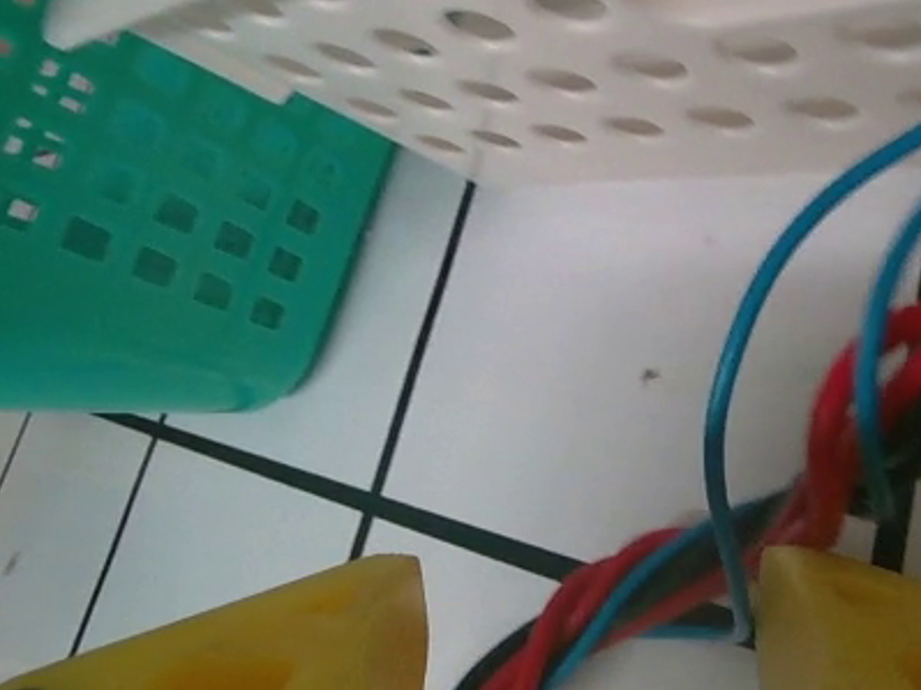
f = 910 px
- How far the fingers are from the teal basket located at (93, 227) in centimetres?
- 10.8 cm
